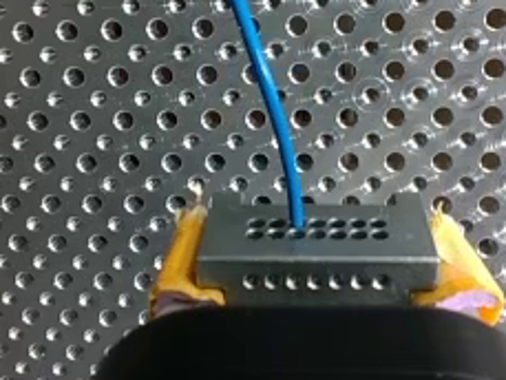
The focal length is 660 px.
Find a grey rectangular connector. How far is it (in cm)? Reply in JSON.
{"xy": [359, 259], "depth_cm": 11.2}
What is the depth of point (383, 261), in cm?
11.1
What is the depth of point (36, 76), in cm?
30.1
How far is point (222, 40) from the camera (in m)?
0.281
